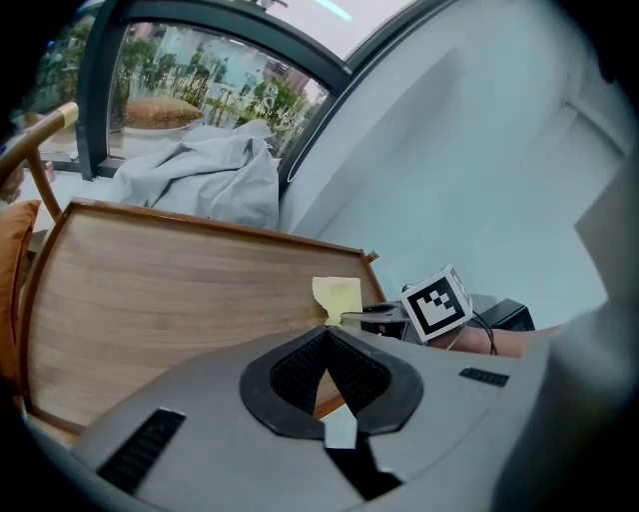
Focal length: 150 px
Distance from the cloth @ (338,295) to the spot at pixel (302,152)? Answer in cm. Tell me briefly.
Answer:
roughly 53.1 centimetres
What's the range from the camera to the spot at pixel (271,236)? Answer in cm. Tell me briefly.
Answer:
The camera is 26.1 centimetres from the spot at pixel (271,236).
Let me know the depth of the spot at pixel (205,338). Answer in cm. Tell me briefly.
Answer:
Looks like 13.3 centimetres.
